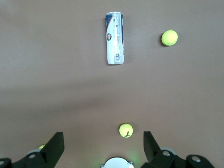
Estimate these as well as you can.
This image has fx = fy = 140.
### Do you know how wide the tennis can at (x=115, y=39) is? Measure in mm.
71 mm

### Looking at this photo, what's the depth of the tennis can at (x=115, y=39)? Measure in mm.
564 mm

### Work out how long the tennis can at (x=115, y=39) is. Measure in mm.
209 mm

